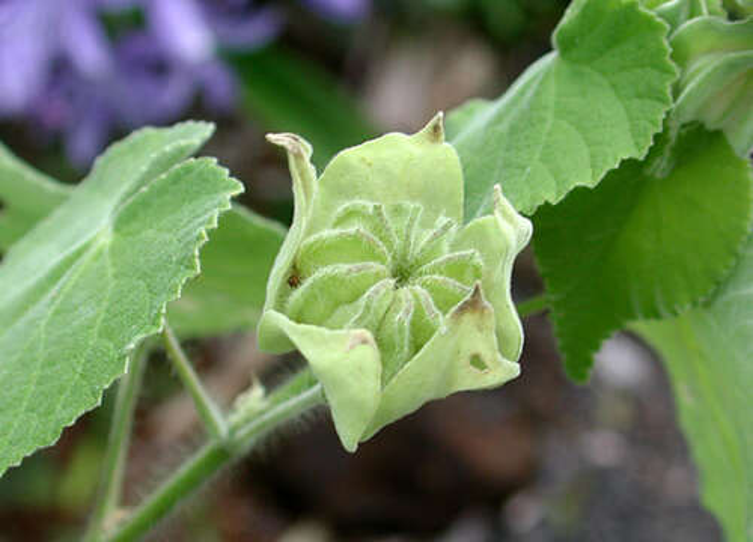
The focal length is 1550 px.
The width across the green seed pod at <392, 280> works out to 2 centimetres.
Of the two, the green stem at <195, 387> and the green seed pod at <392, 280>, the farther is the green stem.
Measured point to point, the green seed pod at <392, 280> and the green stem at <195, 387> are 3 centimetres apart.
